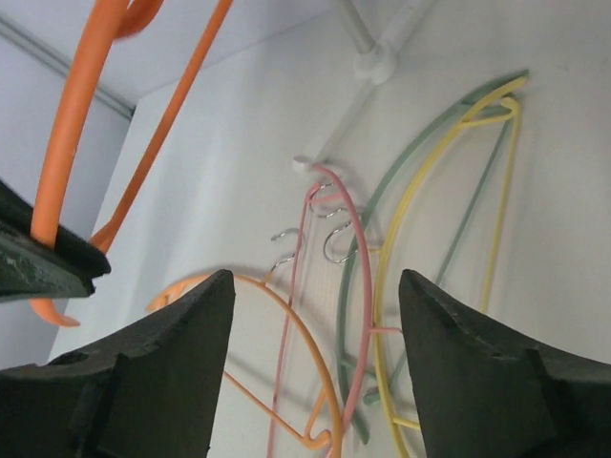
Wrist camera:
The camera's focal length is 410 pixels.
- pixel 16,149 depth from viewpoint (millimetres): 824
- point-to-point distance pixel 16,149–pixel 407,62 (millimetres): 760
- sensor-to-pixel 376,436 distance (millimetres): 386
- pixel 407,62 distance to camera (millimetres): 541
- depth of pixel 505,374 (millimetres): 65
- distance from camera to pixel 139,19 (millimetres): 156
